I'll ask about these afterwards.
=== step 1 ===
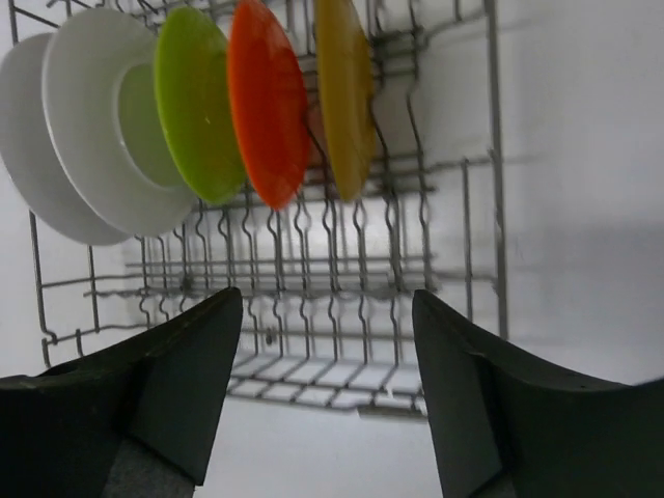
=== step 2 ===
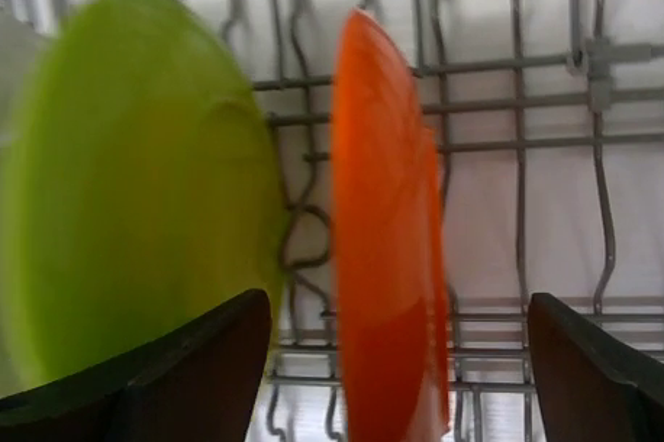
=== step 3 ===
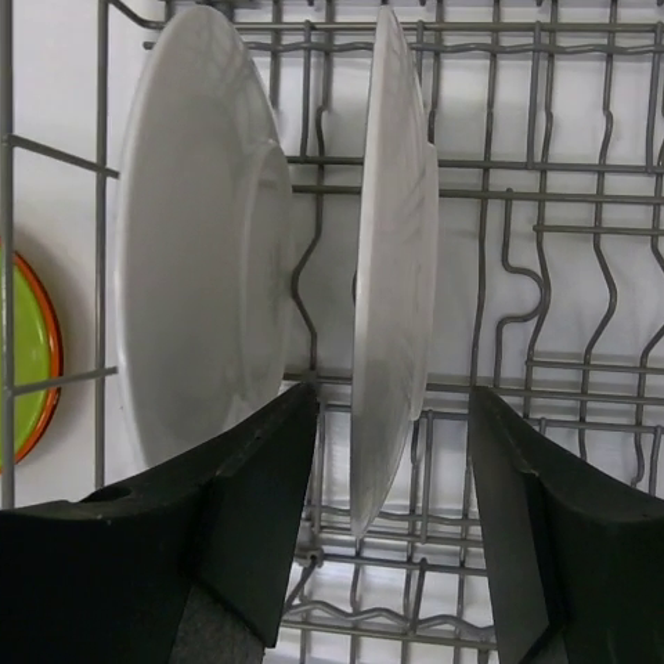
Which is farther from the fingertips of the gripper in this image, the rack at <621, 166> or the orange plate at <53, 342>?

The orange plate

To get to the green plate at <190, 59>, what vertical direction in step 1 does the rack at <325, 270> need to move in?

Up

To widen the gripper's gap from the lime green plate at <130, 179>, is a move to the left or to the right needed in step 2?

Right

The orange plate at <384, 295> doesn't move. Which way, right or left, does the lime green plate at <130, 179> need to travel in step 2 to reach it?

Right

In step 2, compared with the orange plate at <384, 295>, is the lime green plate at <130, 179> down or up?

Up

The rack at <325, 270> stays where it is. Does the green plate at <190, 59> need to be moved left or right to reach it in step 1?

Right

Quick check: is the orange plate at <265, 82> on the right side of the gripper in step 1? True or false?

False

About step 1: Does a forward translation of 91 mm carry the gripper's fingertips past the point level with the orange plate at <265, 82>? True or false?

False

